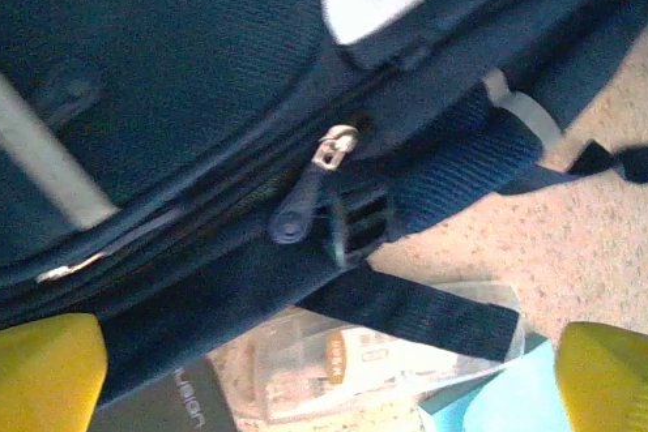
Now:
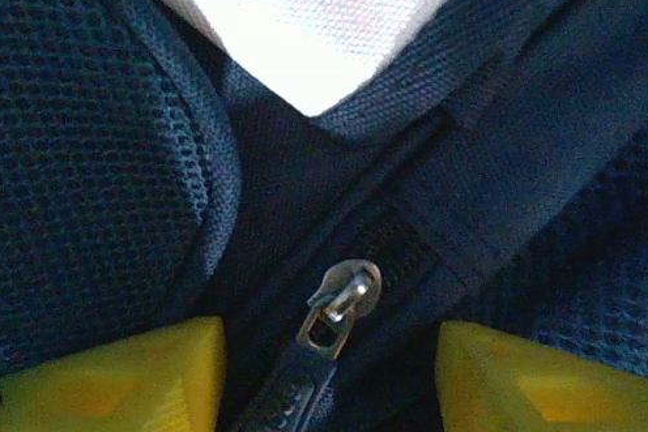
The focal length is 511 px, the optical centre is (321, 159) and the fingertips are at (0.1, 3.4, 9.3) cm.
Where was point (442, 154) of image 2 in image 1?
[388, 87]
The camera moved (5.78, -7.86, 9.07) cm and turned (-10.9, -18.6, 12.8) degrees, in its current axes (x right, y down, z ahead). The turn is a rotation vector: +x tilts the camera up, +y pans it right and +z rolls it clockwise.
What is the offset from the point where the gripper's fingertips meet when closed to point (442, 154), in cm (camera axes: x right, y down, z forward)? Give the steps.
In image 1: (388, 87)
Lens distortion: small
Without the rotation = (388, 87) rotated by (10.9, 18.6, -12.8) degrees = (545, -65)
Disparity in y = -65 - 154 = -219 px
Pixels from centre = -65 - 159 = -224 px
Depth = (focal length · move down - pixels from centre · move ahead) / disparity = (511 · (-7.86) - (-224) · 9.07) / (-219) = (-4016.46 - (-2031.68)) / (-219) = -1984.78 / (-219) = 9.1 cm
Right of the camera = (x - centre x) · depth / focal length = (442 - 321) · 9.1 / 511 = 2.2 cm
Down from the camera = (y - centre y) · depth / focal length = (154 - 159) · 9.1 / 511 = -0.1 cm
From the fingertips = (right, down, depth) - fingertips = (2.2, -0.1, 9.1) - (0.1, 3.4, 9.3) = (2.1, -3.5, -0.2) cm
Is that point where the fingertips would close? no
